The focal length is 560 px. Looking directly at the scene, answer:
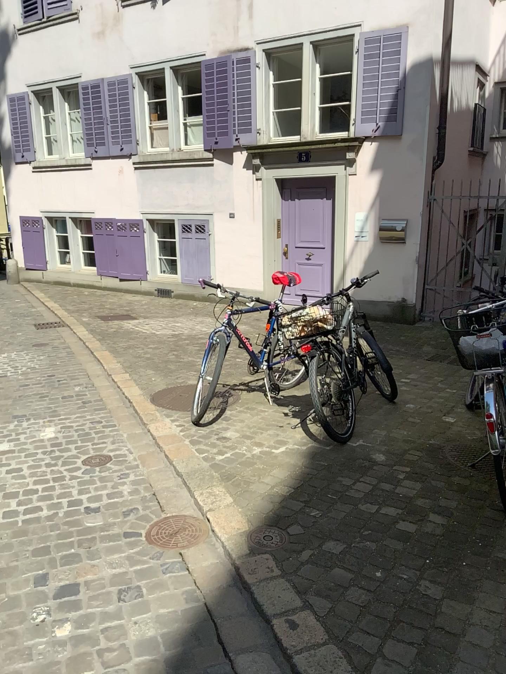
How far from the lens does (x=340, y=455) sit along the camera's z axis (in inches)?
135

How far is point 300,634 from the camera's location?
193cm

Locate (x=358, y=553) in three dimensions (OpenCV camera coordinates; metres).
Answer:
(0.45, 0.93, 2.41)

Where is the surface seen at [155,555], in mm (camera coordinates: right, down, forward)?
(-429, 962, 2457)

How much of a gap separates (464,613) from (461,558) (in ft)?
1.24

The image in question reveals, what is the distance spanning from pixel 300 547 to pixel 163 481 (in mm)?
985

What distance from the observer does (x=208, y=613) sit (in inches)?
82.6

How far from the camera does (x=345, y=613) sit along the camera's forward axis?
2.03 meters

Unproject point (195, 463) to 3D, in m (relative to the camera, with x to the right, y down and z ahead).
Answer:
(-0.35, 0.75, 3.30)

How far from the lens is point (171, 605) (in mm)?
2143

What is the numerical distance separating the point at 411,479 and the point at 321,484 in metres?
0.53

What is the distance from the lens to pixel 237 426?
383 centimetres

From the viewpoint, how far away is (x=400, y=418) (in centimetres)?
416

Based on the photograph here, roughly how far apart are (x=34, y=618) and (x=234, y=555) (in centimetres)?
81

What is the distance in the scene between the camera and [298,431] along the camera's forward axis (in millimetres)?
3760

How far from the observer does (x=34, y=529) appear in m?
2.68
